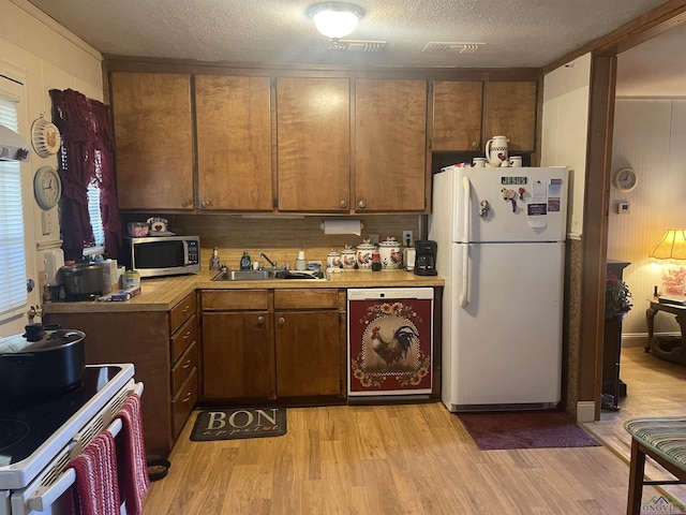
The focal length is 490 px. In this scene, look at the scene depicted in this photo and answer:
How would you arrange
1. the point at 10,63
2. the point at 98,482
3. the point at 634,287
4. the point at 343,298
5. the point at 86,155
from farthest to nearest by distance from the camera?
the point at 634,287 > the point at 343,298 > the point at 86,155 > the point at 10,63 > the point at 98,482

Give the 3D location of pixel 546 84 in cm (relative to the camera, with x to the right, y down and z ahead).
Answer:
(141, -120, 341)

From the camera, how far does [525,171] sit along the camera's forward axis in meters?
3.03

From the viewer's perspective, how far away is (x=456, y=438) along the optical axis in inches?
114

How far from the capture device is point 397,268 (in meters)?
3.69

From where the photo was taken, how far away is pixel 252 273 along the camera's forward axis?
3.67m

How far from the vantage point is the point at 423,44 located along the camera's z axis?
2928 mm

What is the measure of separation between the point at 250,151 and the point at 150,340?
4.73ft

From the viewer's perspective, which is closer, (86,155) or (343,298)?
(86,155)

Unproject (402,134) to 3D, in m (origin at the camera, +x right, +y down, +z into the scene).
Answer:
(0.41, -0.85, 3.42)

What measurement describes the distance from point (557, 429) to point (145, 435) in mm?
2406

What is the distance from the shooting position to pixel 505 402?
3.21 metres

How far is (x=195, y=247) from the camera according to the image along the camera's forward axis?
3.46 meters

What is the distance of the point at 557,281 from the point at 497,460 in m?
1.18

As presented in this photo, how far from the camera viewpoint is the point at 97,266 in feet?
8.48

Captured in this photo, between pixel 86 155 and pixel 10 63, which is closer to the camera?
pixel 10 63

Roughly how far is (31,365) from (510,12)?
2505 millimetres

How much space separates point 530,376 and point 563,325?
41 cm

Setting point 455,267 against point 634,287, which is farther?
point 634,287

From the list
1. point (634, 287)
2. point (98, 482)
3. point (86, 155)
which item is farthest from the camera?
point (634, 287)

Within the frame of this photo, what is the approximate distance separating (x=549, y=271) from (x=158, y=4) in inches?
104

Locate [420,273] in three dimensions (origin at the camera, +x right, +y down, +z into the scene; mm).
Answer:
(540, 108, 3420)

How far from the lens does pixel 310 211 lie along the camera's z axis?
3.45 meters
